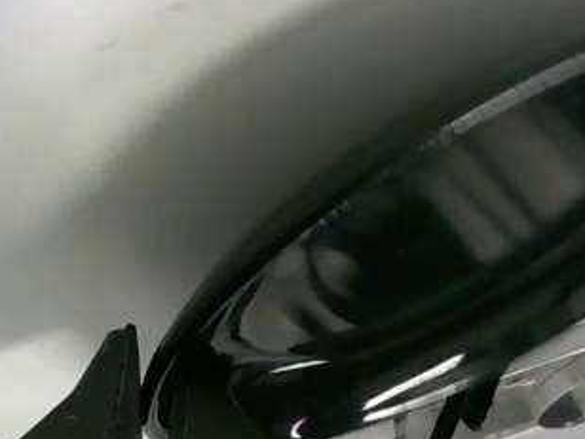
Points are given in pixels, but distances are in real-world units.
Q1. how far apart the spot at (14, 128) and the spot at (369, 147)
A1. About 2.5 in.

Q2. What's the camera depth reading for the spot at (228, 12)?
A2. About 4.0 in.

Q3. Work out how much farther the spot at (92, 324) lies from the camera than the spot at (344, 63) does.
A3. About 1.6 in.

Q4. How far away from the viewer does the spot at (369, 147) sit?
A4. About 5.4 in.

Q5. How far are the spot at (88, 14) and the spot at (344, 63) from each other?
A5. About 1.7 in.

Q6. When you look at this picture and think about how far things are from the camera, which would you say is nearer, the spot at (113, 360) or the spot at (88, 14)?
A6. The spot at (88, 14).

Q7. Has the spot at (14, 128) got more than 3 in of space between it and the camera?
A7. Yes.

